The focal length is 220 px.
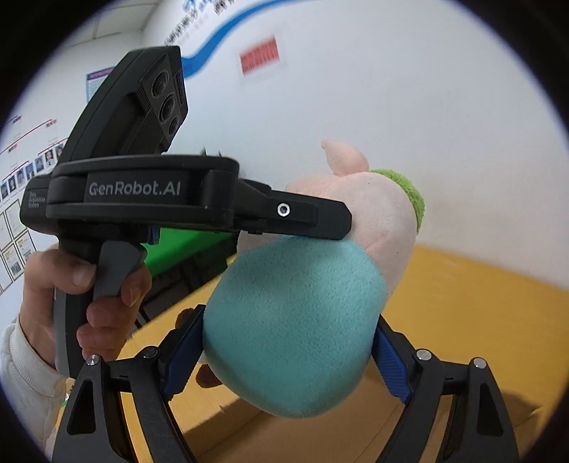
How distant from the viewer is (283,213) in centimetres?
8.4

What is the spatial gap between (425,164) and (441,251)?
0.282 meters

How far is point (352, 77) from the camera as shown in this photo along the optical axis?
0.563m

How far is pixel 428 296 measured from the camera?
43.8 cm

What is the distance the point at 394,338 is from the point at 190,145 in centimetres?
175.1

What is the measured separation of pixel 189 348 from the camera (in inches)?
3.23

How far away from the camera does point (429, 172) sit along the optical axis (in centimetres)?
56.0

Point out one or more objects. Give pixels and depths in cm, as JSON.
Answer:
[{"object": "green-covered shelf", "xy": [185, 242], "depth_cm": 94.4}, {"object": "brown cardboard box", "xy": [285, 435], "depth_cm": 23.7}]

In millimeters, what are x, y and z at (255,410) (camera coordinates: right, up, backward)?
(-51, -264, -278)

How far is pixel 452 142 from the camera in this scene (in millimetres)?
461

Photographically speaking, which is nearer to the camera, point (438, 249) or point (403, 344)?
point (403, 344)

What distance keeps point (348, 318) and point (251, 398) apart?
0.062m

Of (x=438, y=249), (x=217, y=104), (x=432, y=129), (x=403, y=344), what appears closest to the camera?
(x=403, y=344)

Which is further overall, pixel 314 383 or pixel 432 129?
pixel 432 129

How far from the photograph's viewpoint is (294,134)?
845mm

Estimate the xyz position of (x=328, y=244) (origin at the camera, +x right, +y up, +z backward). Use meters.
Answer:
(0.019, 0.001, -0.100)

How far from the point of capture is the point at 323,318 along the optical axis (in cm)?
8.7

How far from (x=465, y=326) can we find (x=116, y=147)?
57.6cm
